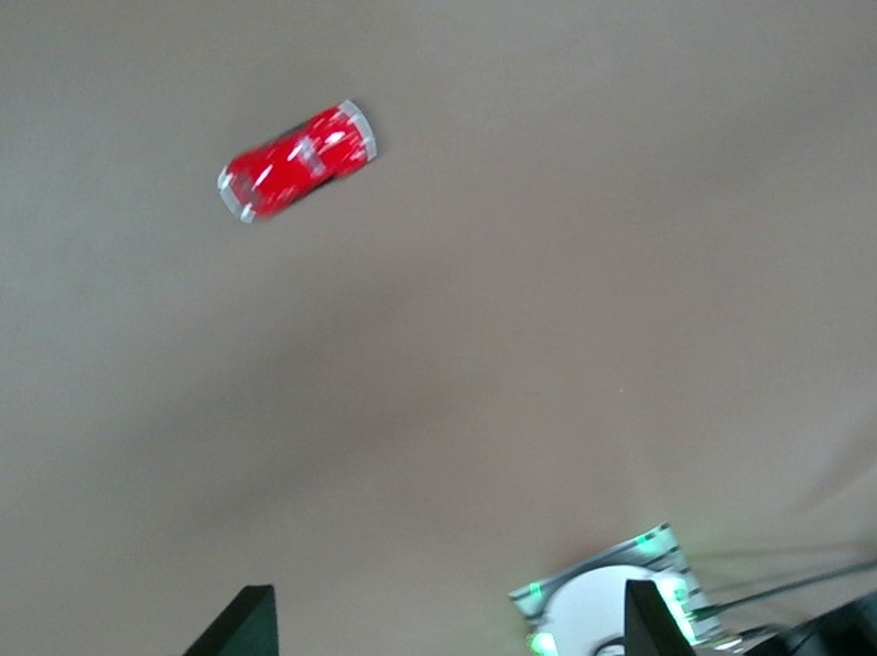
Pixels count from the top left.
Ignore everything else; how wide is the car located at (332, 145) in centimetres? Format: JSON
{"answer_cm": 4.4}
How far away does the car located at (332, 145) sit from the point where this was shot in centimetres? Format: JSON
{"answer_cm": 42.8}
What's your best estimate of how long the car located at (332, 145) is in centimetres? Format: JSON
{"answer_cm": 12.8}
